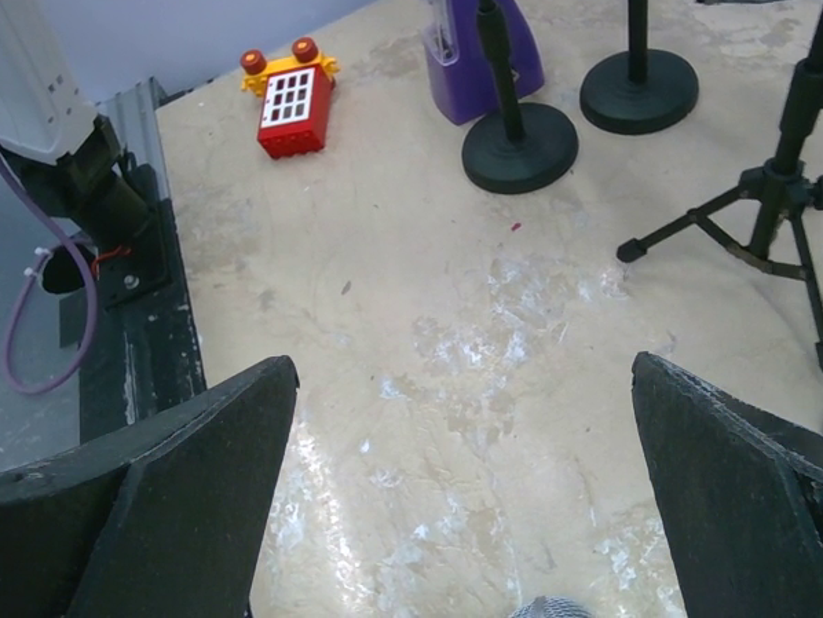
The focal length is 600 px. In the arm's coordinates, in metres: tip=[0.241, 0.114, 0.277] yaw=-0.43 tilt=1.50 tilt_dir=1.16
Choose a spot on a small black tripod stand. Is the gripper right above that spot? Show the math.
Small black tripod stand: pixel (772, 185)
Spot straight below the gripper: (565, 617)
Error right in the image ~ 0.162 m
Error up in the image ~ 0.210 m
Image right, in the arm's axes = (cos(yaw), sin(yaw)) = (cos(-0.43), sin(-0.43)) = (0.909, -0.417)
Image up, in the arm's axes = (-sin(yaw), cos(yaw)) = (0.417, 0.909)
Move = error right * image right + error up * image up = 0.162 * (0.909, -0.417) + 0.210 * (0.417, 0.909) = (0.235, 0.123) m
Target = tip + move = (0.241, 0.114) + (0.235, 0.123) = (0.476, 0.237) m
Length of the move = sqrt(0.235**2 + 0.123**2) = 0.265 m
Lined up (within 0.02 m)? 0.265 >= 0.02, so no
